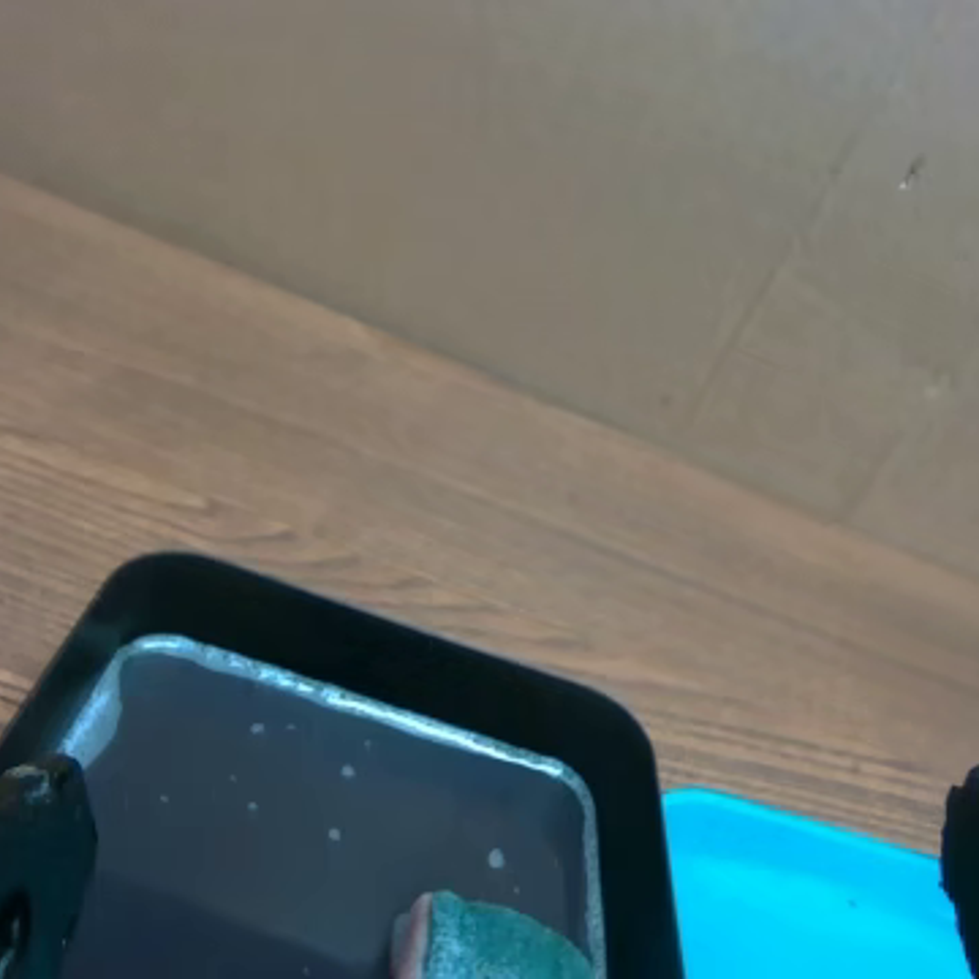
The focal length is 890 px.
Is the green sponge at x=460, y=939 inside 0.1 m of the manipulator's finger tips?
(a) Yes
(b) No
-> b
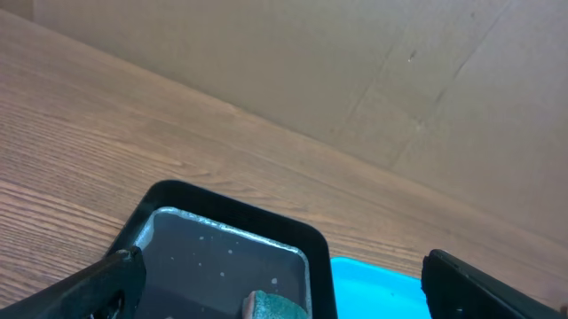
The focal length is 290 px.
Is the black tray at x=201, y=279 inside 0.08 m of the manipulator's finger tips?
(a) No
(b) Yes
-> a
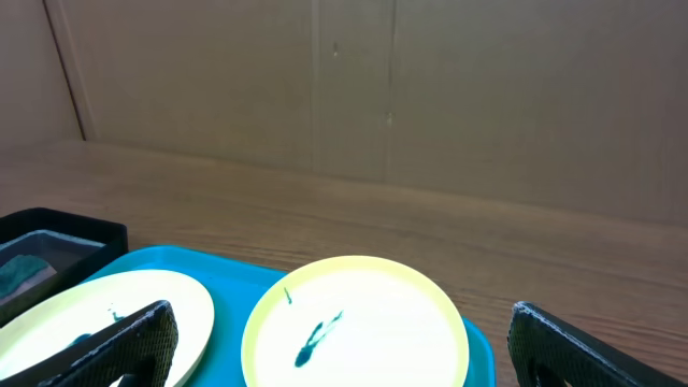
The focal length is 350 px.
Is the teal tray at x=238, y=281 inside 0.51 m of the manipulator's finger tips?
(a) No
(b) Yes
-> b
